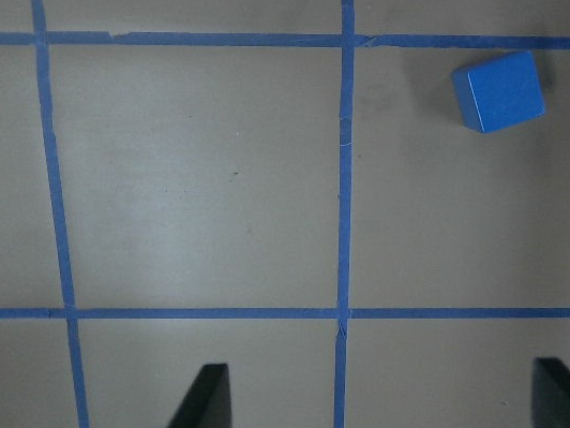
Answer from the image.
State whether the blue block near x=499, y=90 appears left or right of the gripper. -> Right.
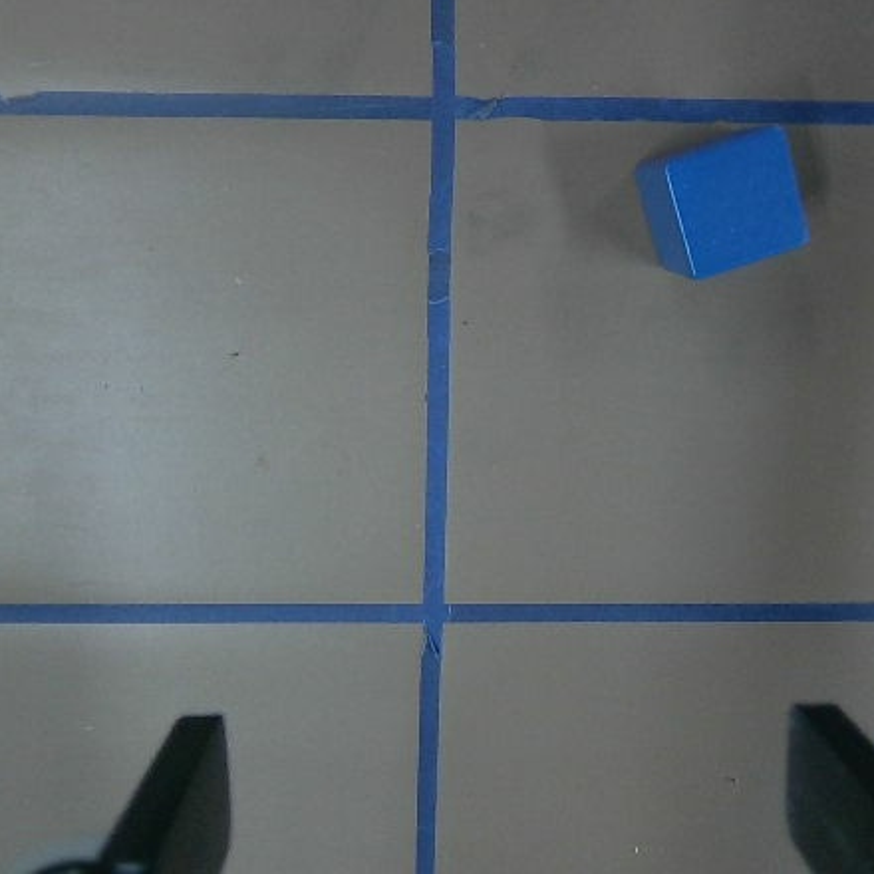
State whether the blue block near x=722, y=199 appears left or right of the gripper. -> Right.
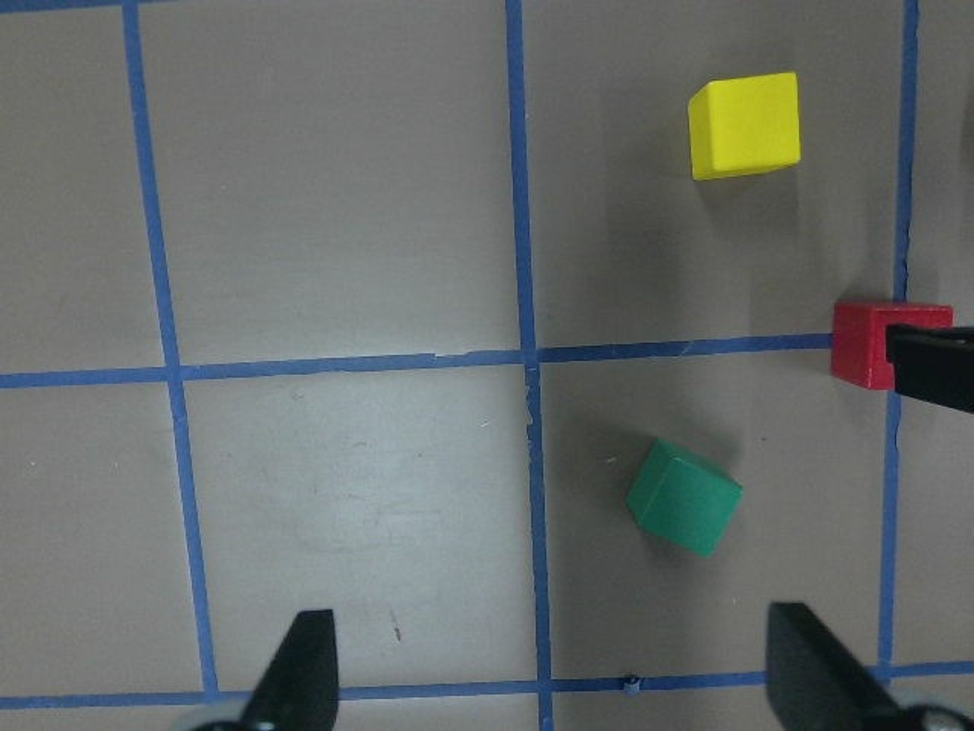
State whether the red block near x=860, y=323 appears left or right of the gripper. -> Right.
